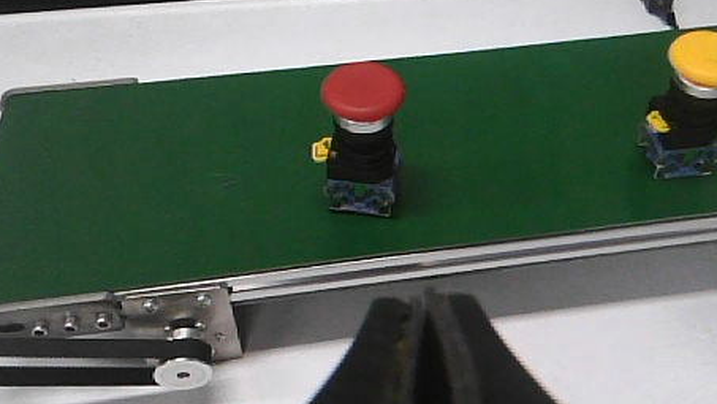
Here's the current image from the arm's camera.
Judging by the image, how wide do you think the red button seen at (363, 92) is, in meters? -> 0.037m
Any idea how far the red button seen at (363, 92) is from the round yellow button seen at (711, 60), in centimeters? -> 16.4cm
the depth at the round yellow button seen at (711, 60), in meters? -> 0.366m
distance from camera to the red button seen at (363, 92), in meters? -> 0.343m
